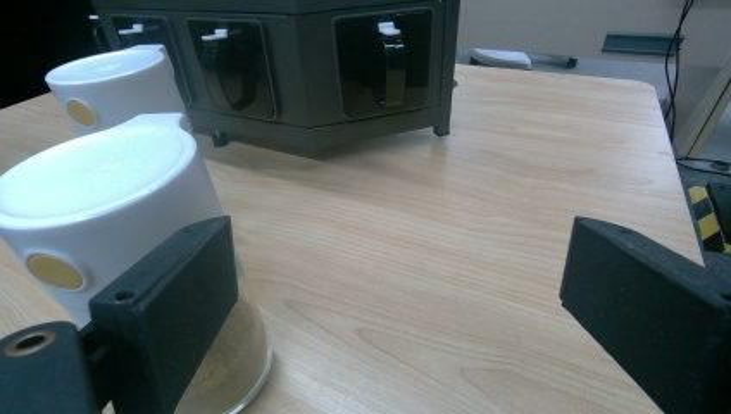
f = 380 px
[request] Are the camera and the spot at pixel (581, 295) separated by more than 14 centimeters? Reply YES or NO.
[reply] NO
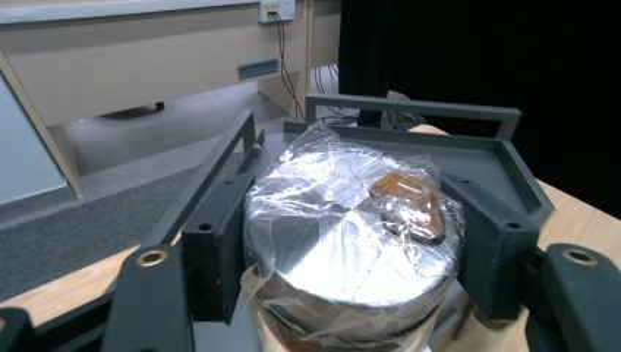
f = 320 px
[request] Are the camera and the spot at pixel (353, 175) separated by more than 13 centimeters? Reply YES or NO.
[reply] NO
